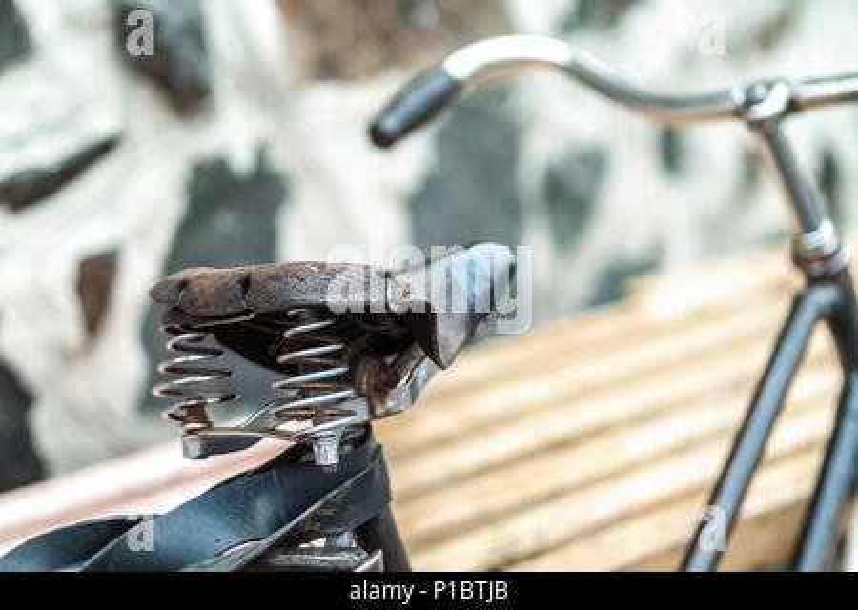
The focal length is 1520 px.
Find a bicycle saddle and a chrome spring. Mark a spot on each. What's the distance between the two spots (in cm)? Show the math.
Bicycle saddle: at (323, 340), depth ≈ 86.7 cm
Chrome spring: at (315, 384), depth ≈ 86.6 cm
Difference in the image plane ≈ 2.5 cm
Depth difference = 86.7 - 86.6 = 0.1 cm
Straight-line distance = √(difference in the image plane² + depth difference²) = √(2.5² + 0.1²) = 2.5 cm
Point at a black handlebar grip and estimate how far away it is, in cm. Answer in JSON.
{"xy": [414, 107], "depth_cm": 116.3}
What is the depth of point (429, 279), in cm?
89.2
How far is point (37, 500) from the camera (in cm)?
151.5
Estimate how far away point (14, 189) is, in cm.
157.4
